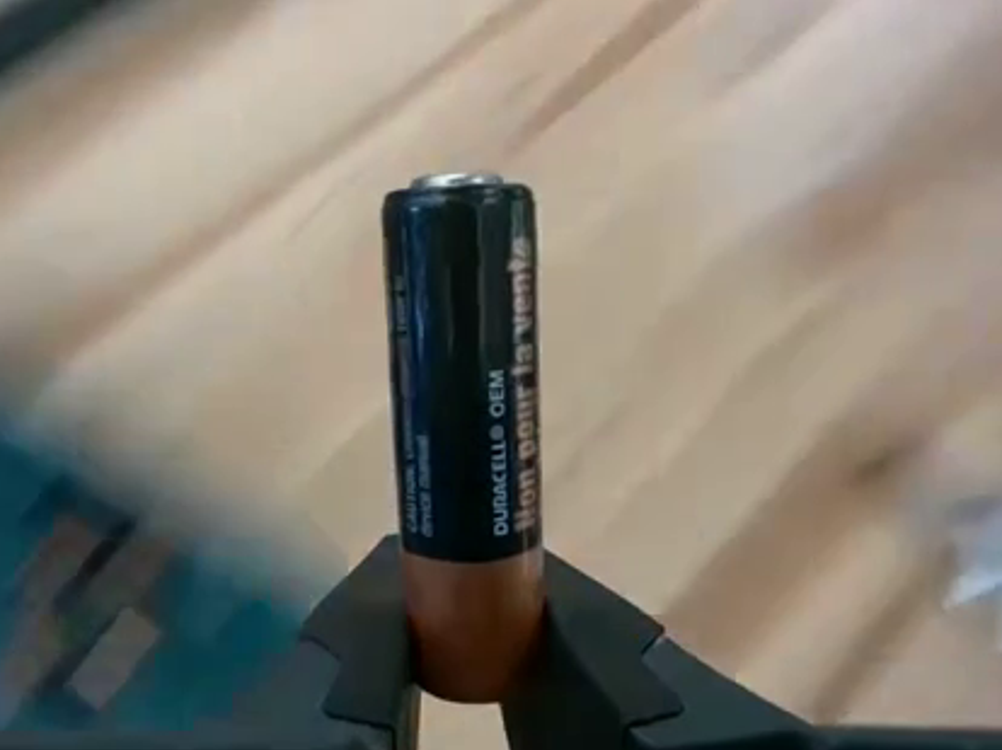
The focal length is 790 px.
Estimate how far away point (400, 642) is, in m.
0.073
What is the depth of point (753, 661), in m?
0.316
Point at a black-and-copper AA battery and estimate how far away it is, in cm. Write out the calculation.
Position in the image: (461, 228)
Opposite edges: (457, 174), (482, 701)
Size in pixels = √((482 - 457)² + (701 - 174)²) = 528 px
Real size ≈ 5.2 cm
Depth = focal length · real size / size in pixels = 790 · 5.2 / 528 = 7.8 cm
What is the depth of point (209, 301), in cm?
29.1
